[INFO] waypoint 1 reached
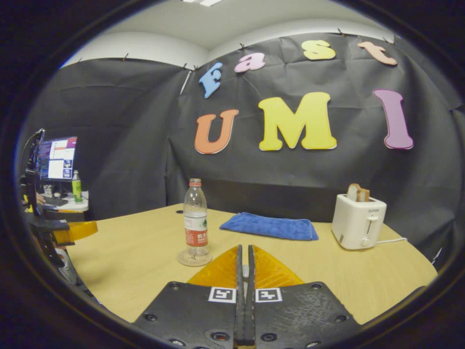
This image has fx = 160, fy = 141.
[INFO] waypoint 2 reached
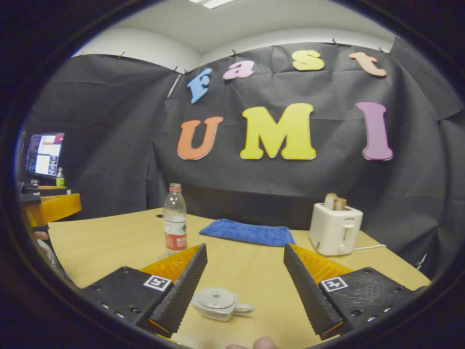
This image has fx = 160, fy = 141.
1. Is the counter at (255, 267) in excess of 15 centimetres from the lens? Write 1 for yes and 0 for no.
1
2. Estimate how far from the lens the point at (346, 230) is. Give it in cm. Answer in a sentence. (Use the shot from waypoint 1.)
The depth of the point at (346, 230) is 35.7 centimetres.
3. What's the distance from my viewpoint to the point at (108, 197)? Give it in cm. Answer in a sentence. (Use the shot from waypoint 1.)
Relative to the camera, the point at (108, 197) sits at a depth of 86.3 centimetres.
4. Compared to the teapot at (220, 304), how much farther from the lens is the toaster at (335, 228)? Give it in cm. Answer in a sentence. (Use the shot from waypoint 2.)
The extra depth of the toaster at (335, 228) over the teapot at (220, 304) is 22.3 centimetres.
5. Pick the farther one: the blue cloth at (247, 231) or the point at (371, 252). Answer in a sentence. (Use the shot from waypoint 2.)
Given the blue cloth at (247, 231) and the point at (371, 252), the farther one from the lens is the blue cloth at (247, 231).
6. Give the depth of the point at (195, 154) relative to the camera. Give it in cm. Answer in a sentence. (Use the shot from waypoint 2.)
By my estimate, the point at (195, 154) is 100.0 centimetres from the camera.
